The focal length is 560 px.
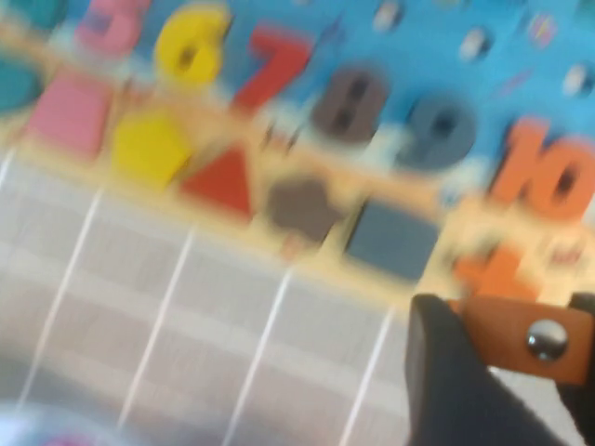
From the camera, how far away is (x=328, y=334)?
25.3cm

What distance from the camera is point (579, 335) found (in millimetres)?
95

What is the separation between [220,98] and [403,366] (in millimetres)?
146

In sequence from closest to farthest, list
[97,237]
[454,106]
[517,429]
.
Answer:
[517,429] → [454,106] → [97,237]

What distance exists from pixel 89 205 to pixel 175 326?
0.235ft

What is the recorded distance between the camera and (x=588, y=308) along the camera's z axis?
0.10 m

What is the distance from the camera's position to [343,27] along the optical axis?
25.1 centimetres

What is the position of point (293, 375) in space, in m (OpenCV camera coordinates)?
(0.001, 0.066, 0.254)

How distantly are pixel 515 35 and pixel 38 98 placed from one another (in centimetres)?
22.1

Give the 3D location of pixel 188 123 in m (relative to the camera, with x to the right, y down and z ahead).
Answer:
(-0.047, -0.049, 0.261)

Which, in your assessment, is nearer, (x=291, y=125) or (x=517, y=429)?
(x=517, y=429)

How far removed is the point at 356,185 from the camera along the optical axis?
0.25 meters

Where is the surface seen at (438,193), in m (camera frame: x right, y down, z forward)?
(0.065, -0.016, 0.245)

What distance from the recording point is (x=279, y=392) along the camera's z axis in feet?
0.83

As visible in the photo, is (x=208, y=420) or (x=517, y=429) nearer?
(x=517, y=429)

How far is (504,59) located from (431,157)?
0.175ft

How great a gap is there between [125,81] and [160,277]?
94 mm

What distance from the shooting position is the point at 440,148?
24.1 cm

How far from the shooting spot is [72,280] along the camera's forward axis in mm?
271

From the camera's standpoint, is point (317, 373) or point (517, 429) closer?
point (517, 429)

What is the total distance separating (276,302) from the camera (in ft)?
0.84

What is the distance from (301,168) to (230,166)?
0.108 feet

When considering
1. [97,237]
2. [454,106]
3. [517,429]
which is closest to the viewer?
[517,429]
